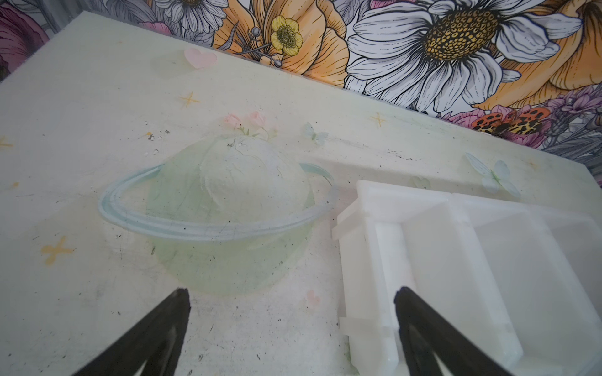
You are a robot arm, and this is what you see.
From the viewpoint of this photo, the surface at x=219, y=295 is 208 mm away.
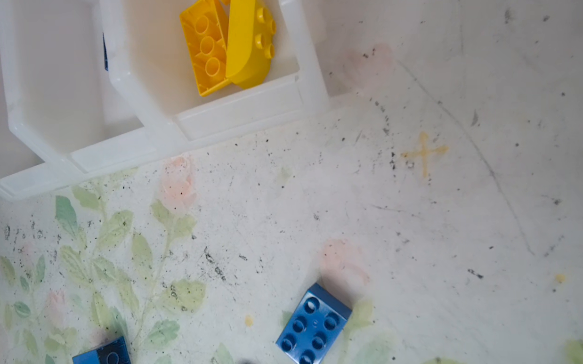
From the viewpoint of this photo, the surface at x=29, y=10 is 257 mm away.
